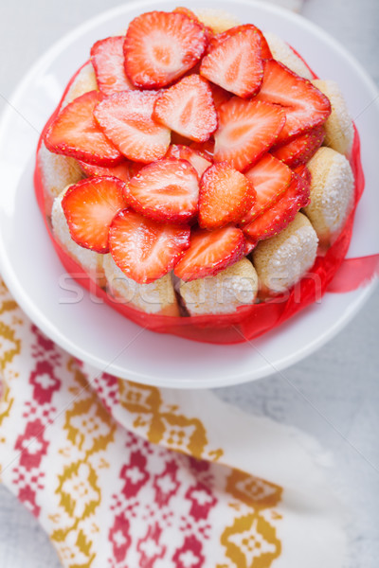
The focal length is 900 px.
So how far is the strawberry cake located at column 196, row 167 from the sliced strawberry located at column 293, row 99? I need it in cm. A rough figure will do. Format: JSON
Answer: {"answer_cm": 6}
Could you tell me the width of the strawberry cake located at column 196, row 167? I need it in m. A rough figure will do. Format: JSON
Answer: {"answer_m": 0.16}
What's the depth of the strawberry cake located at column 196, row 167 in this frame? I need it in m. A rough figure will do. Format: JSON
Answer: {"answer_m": 0.45}
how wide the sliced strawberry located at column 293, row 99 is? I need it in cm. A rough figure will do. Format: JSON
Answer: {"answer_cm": 3}
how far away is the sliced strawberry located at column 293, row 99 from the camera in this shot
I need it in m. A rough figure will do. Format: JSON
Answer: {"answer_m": 0.45}
